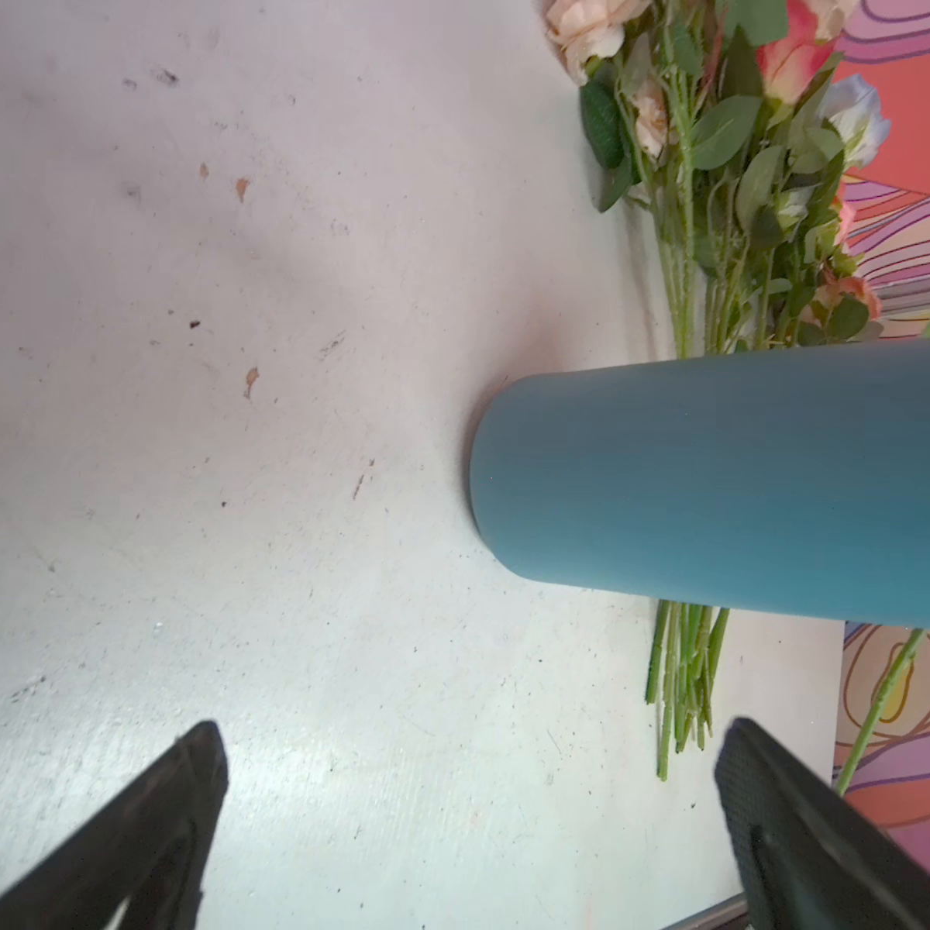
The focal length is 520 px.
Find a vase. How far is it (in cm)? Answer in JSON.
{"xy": [852, 483], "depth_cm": 13.9}
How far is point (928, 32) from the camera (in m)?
0.485
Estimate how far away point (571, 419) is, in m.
0.209
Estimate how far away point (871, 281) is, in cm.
77.8
